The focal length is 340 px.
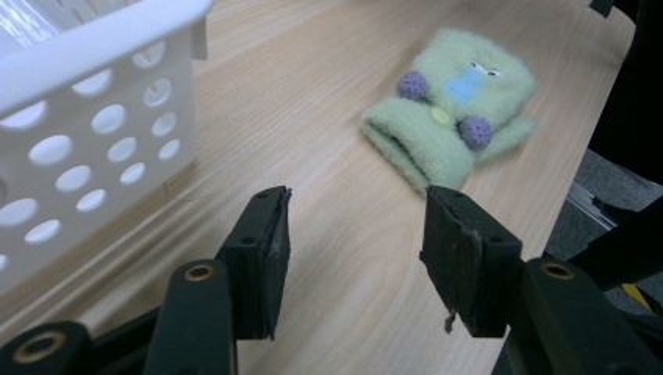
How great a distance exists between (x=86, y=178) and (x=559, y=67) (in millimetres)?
318

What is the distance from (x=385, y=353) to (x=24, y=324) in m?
0.122

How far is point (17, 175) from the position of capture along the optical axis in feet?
0.261

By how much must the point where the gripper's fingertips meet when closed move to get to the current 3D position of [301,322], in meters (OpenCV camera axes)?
(-0.021, 0.043, 0.014)

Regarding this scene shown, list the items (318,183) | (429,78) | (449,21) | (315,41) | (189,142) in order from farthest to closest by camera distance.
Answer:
(449,21) > (315,41) > (429,78) > (318,183) > (189,142)

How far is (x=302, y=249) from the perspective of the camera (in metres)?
0.142

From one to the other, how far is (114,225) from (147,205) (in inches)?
0.53

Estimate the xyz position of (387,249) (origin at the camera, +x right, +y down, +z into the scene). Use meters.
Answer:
(0.025, 0.027, 0.152)

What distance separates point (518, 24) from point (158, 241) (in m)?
0.317

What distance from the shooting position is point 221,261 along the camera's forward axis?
7.0 cm

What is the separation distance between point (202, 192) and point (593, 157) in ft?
4.554

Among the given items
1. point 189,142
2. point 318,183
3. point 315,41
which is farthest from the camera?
point 315,41

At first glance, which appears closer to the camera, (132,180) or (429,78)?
(132,180)

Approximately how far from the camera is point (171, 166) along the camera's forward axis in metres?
0.132

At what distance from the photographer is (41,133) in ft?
0.251

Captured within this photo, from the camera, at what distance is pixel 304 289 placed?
13.4 cm

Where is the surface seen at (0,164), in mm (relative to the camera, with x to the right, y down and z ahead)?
(-73, -5, 74)

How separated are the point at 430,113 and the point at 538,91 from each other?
12.8 centimetres

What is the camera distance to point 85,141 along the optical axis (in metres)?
0.089

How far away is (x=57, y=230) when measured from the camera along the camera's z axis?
0.105m

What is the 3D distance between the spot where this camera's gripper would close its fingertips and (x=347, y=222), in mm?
41

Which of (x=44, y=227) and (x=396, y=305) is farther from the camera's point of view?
(x=396, y=305)

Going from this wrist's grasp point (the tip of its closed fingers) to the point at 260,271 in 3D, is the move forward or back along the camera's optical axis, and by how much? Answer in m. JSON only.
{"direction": "back", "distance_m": 0.043}

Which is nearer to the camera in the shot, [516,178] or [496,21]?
[516,178]

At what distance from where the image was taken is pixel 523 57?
26.2 centimetres

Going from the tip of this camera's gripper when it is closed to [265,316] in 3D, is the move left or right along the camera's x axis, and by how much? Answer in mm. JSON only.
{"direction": "left", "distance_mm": 24}

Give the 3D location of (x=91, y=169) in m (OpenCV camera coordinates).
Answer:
(-0.070, -0.005, 0.098)
